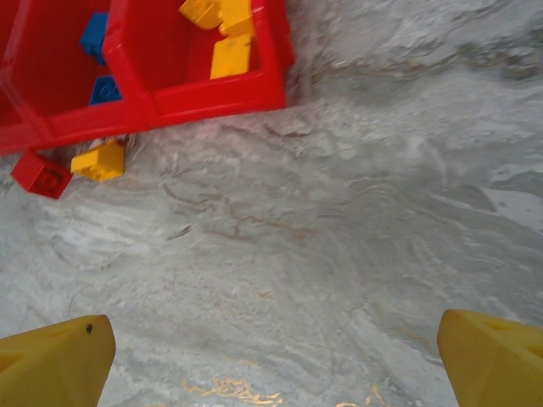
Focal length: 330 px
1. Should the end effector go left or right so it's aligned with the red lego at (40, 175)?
I'm going with left.
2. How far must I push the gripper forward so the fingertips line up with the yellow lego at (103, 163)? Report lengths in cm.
21.2 cm.
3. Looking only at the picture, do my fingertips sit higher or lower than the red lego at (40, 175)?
In the picture, the fingertips appear lower than the red lego at (40, 175).
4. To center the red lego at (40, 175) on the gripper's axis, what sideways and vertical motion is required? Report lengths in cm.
The in-plane displacement from the gripper axis to the red lego at (40, 175) amounts to 22.2 cm left and 3.7 cm down.
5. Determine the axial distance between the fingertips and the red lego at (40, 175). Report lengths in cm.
About 22.6 cm along the axis.
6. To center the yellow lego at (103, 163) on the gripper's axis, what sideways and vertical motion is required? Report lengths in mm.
Move the gripper 151 mm left and 20 mm down.
